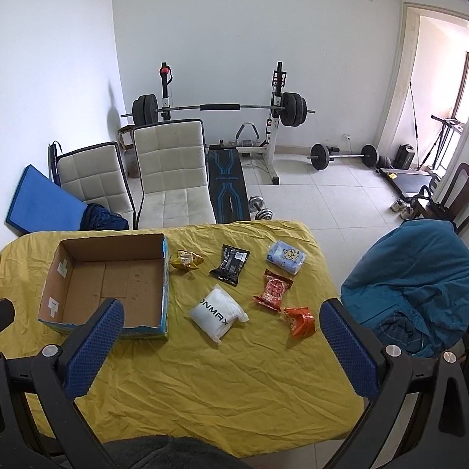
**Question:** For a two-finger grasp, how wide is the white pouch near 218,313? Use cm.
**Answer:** It's about 10.8 cm across.

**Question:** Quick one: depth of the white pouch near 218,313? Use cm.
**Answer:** 52.6 cm from the camera.

